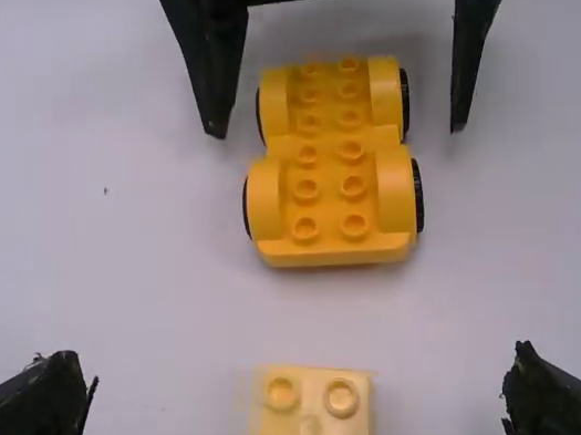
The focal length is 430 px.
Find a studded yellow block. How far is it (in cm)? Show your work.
Location: (311, 413)
Opposite edges: (252, 424), (371, 424)
Size in the image = 371 − 252 = 119 px
Actual size ≈ 3.1 cm
Distance = focal length × actual size ÷ size in the image = 430 × 3.1 ÷ 119 = 11.2 cm
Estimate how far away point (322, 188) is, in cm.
15.4
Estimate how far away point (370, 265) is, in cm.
15.7
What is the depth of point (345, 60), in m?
0.182
